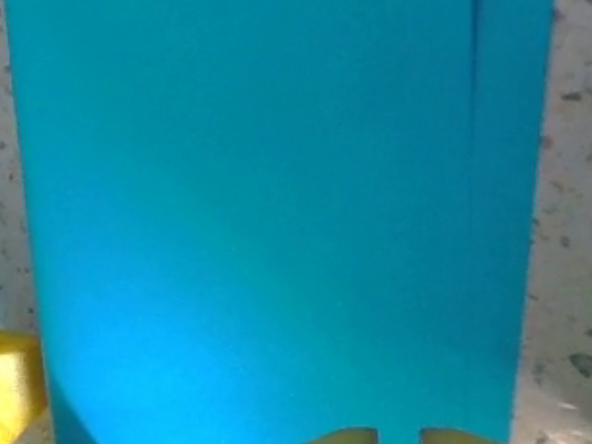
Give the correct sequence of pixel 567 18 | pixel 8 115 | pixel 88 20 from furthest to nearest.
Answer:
pixel 8 115 > pixel 88 20 > pixel 567 18

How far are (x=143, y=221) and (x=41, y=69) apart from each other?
30mm

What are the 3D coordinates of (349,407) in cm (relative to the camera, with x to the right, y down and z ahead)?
(0.9, 2.9, 11.9)

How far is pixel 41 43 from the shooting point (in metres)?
0.13

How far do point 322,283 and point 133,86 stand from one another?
0.04 metres

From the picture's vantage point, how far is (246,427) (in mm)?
128

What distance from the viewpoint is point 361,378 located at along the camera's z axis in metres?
0.12

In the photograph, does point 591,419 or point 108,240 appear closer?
point 591,419

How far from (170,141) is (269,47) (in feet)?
0.07

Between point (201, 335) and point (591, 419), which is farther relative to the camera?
point (201, 335)

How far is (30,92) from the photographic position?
0.13m

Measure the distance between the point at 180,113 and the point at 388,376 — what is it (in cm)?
5.1

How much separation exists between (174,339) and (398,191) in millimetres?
47

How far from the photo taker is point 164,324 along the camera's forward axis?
0.426ft

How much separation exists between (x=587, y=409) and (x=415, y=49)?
0.05 metres

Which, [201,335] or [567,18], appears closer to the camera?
[567,18]

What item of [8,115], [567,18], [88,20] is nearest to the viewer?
[567,18]

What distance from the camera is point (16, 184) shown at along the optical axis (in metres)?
0.20

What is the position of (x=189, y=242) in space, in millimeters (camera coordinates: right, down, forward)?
(-16, 3, 124)

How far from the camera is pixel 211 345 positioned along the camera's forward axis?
0.13m

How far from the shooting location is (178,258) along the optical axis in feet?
0.41

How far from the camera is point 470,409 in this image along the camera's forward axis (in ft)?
0.36

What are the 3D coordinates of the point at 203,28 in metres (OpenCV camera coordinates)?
(-0.013, -0.029, 0.113)
